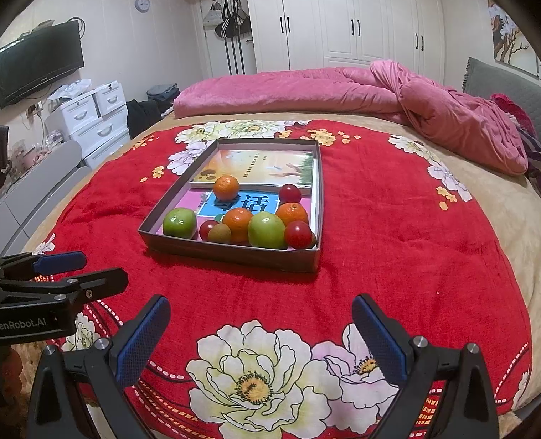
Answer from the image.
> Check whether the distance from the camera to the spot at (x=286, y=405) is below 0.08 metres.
No
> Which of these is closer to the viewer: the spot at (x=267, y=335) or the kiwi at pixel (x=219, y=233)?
The spot at (x=267, y=335)
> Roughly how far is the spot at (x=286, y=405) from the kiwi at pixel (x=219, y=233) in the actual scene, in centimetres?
Approximately 18.1 centimetres
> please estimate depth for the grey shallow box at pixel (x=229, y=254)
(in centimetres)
Approximately 23.0 centimetres
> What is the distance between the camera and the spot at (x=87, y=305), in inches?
Approximately 7.5 inches
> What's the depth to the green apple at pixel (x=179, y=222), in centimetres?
Approximately 24.6 centimetres
